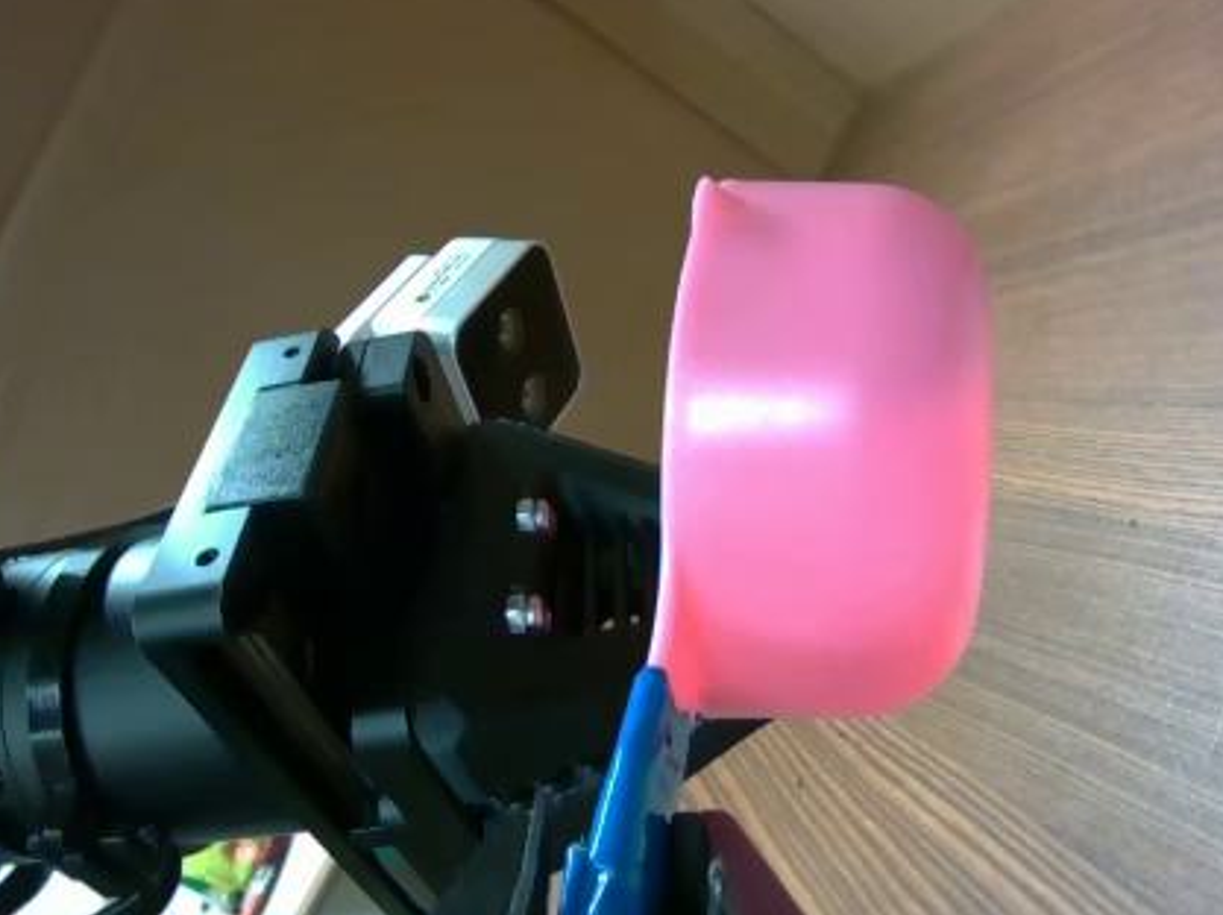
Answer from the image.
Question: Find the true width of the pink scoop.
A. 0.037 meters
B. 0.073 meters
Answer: A

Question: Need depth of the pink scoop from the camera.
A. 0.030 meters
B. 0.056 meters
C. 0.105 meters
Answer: C

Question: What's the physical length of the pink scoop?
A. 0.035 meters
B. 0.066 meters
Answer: B

